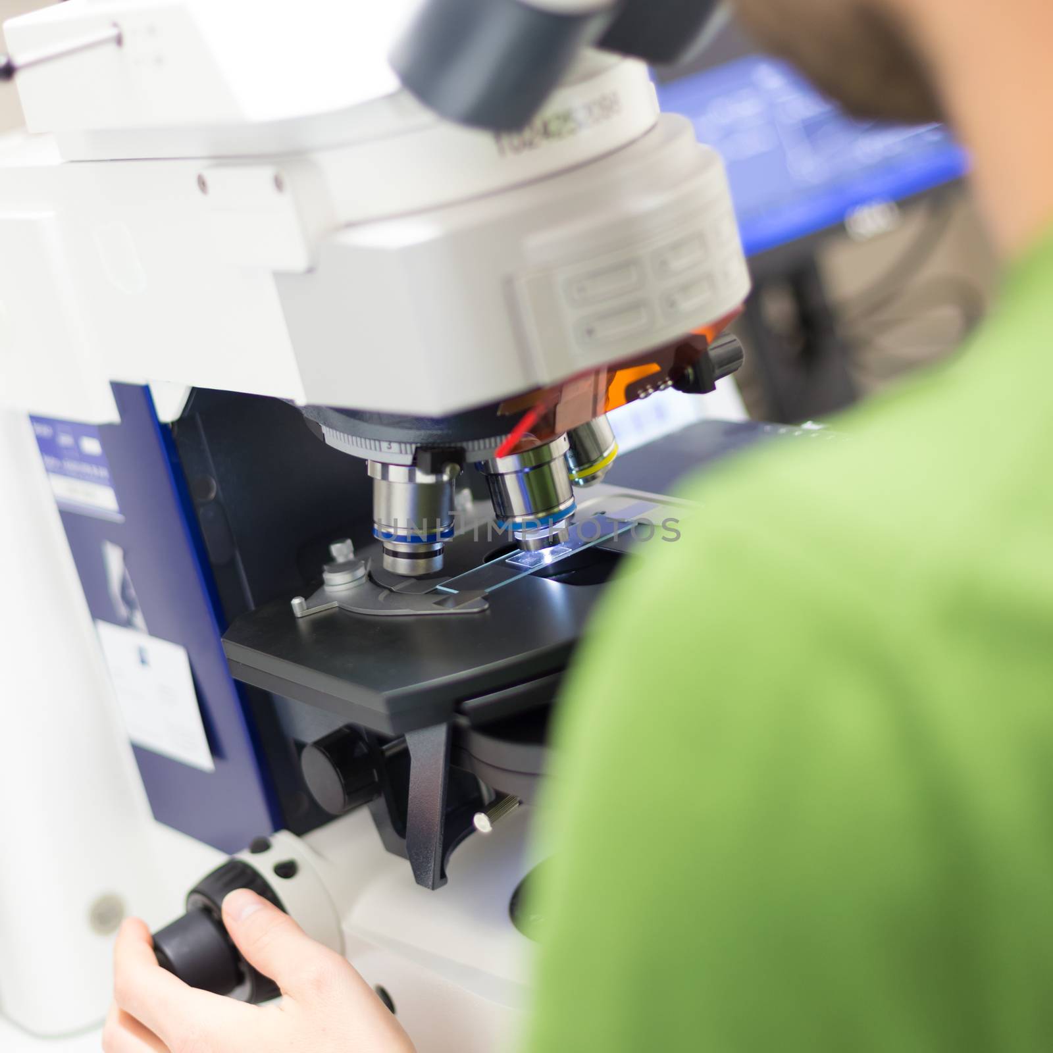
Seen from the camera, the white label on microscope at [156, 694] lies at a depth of 36.4 inches.
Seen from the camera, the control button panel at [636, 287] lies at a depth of 26.3 inches.
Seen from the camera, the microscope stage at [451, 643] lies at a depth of 30.3 inches.
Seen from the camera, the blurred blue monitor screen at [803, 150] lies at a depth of 63.1 inches.
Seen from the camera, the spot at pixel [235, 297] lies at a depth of 28.3 inches.
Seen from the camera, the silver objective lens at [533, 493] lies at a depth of 30.1 inches.
